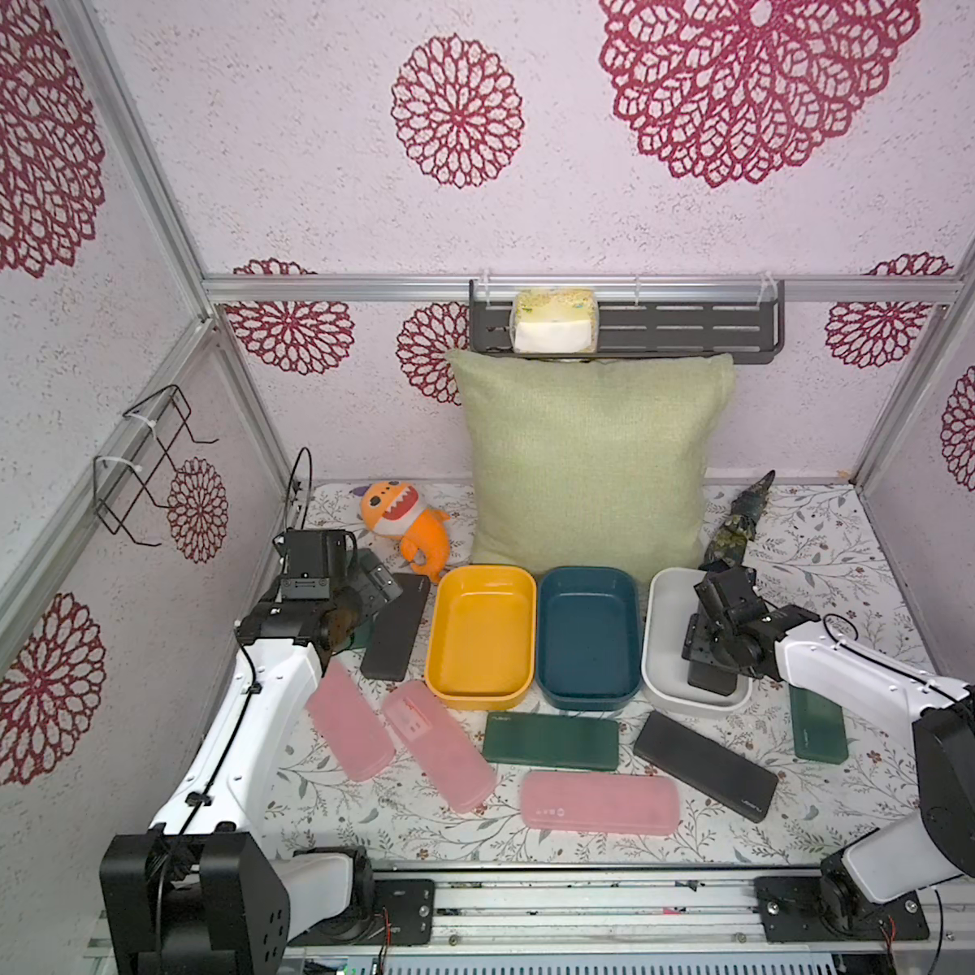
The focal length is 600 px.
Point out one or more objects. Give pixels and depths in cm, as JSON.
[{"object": "dark green pencil case front", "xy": [578, 741], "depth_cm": 89.5}, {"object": "tissue pack on shelf", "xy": [544, 322], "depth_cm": 92.2}]
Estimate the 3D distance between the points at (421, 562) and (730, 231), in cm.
73.5
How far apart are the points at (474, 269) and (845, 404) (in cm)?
72.9
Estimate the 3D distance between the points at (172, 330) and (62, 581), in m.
0.433
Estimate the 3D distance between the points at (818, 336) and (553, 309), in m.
0.474
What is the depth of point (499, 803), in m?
0.842
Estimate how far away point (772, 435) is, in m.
1.201
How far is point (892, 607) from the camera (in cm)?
105.2
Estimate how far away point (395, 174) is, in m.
0.836
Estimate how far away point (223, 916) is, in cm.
39.5
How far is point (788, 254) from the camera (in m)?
0.935
